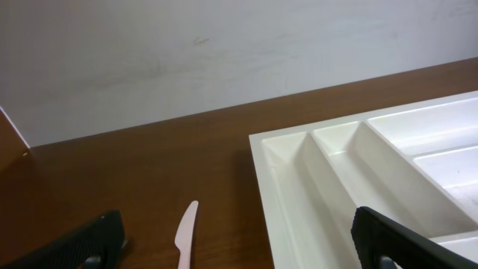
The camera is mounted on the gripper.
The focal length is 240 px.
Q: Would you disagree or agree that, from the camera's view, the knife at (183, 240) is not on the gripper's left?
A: disagree
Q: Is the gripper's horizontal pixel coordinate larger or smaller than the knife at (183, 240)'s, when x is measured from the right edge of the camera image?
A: smaller
